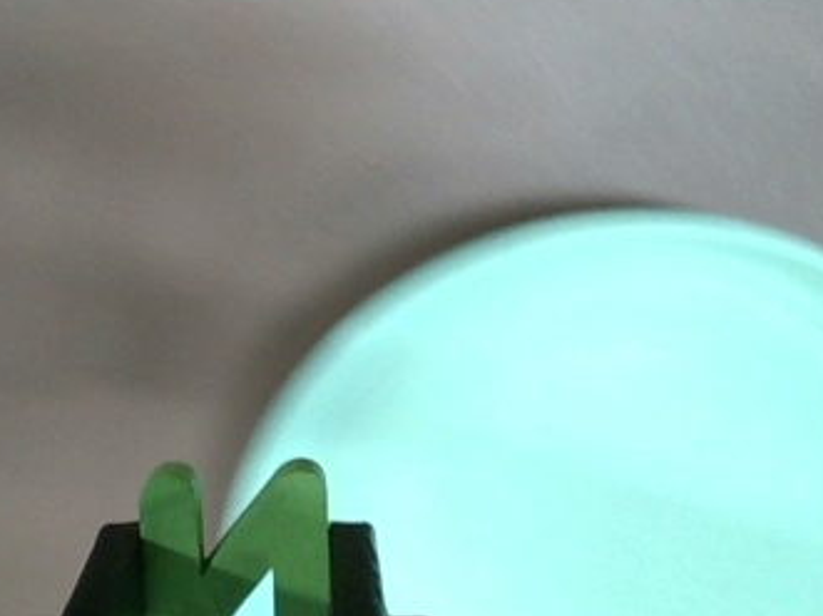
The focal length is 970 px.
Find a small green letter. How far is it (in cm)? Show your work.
Position in the image: (197, 592)
Endpoints: (146, 560), (327, 556)
Apparent size = sqrt((327 - 146)**2 + (560 - 556)**2) = 181 px
True size ~ 2.9 cm
Distance from the camera = focal length * true size / apparent size = 970 * 2.9 / 181 = 15.5 cm
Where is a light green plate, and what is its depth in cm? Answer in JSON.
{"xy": [660, 443], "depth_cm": 24.7}
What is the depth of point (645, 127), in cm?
23.7
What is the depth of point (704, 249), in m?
0.23
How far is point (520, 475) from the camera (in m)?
0.25
